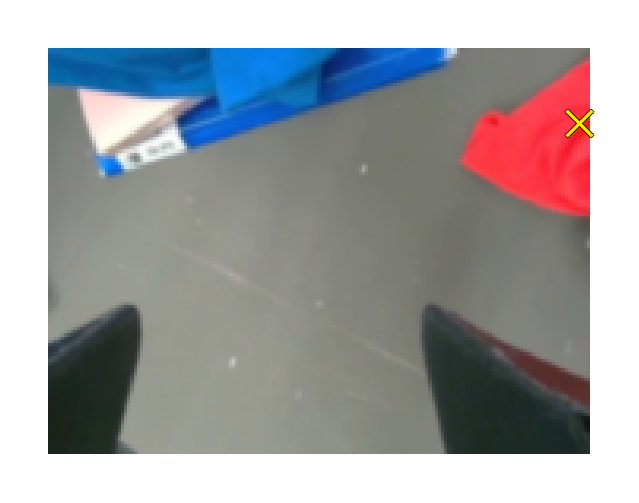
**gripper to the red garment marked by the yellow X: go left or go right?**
right

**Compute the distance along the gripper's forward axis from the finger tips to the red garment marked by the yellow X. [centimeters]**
17.5 cm

